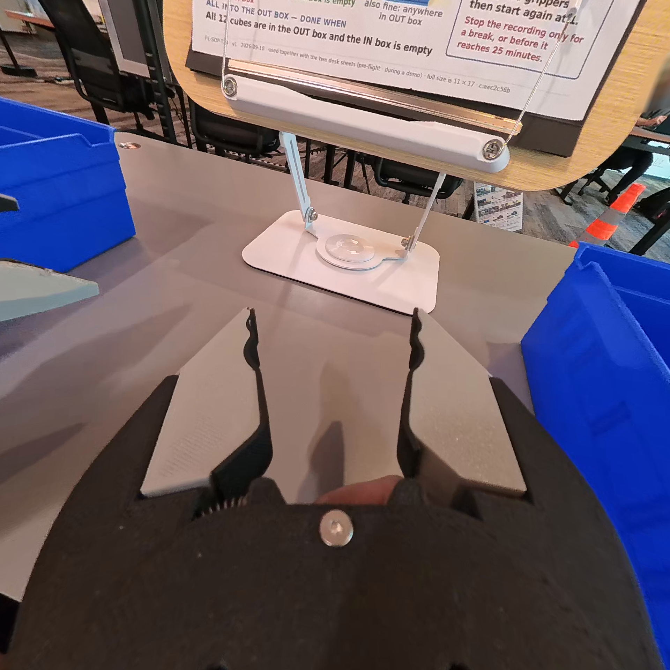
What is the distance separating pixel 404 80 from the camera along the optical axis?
191mm

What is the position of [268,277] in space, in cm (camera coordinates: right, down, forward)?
(-7.2, -6.1, 30.3)

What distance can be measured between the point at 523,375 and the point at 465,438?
0.761 feet

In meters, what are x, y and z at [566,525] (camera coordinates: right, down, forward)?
(0.044, 0.036, 0.054)

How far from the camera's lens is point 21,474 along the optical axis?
15.2cm

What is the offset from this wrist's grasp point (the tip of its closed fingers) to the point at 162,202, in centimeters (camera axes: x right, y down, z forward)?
(-23.6, -16.8, 23.3)

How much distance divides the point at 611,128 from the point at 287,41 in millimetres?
224

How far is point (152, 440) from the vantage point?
69 millimetres

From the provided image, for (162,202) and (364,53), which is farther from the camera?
(162,202)

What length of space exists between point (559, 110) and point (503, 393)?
0.681ft

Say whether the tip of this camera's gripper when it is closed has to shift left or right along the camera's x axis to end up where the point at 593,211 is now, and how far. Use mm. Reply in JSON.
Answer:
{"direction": "right", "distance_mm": 3027}

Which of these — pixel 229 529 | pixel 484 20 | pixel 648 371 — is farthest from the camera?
pixel 484 20

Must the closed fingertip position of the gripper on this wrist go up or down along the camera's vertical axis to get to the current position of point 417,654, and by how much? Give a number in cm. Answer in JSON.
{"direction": "down", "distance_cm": 5.7}

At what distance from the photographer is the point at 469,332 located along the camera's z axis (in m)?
0.29

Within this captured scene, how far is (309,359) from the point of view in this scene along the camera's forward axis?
234mm

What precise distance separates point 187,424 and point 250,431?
17 millimetres

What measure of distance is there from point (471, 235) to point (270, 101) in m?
0.36

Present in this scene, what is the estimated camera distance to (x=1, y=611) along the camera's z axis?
0.12 m

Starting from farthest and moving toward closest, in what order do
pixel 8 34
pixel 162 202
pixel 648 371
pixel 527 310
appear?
pixel 8 34 → pixel 162 202 → pixel 527 310 → pixel 648 371

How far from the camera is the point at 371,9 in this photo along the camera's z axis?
0.602 feet

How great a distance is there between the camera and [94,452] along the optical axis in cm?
16.4

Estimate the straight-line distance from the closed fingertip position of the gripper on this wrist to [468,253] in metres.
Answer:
0.34

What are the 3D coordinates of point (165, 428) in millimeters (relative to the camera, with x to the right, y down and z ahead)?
(-43, 24, 72)

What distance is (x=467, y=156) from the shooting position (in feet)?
0.61

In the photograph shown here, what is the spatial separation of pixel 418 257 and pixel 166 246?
0.999 feet

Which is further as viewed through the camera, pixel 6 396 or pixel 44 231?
pixel 44 231

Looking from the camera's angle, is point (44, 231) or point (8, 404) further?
point (44, 231)
